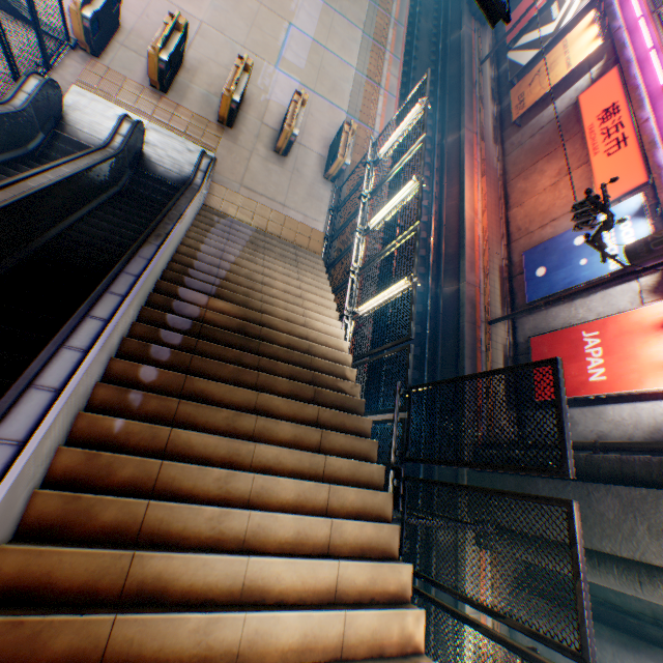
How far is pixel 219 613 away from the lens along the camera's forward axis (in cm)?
283

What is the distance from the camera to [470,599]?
11.5 ft

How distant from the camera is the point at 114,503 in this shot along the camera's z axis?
3.12 metres

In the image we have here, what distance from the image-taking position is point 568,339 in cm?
1210

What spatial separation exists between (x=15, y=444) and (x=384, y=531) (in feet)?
13.0

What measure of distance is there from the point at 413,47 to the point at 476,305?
56.1ft

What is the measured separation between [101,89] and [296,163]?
6.02 m

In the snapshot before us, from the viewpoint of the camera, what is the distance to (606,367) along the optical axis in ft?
35.3

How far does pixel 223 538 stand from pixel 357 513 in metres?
1.76

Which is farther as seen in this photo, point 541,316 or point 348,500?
point 541,316

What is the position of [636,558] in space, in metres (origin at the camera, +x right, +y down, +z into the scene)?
(6.74, 5.02, 7.32)

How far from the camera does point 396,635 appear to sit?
3459 millimetres

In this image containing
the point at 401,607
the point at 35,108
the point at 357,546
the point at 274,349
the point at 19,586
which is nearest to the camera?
the point at 19,586

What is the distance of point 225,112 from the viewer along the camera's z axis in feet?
34.6

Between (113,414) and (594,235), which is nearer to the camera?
(113,414)

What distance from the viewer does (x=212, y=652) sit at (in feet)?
9.00

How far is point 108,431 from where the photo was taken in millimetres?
3605

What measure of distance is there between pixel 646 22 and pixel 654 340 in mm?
14635

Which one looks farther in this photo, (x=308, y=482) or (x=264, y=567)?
(x=308, y=482)

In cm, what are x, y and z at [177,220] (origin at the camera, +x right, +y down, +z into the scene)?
(-313, -226, 674)

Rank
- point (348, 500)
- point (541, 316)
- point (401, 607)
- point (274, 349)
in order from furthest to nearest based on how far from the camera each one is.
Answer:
point (541, 316), point (274, 349), point (348, 500), point (401, 607)

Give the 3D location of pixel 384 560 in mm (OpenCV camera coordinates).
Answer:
(644, 2771, 4004)

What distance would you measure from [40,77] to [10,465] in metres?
10.1
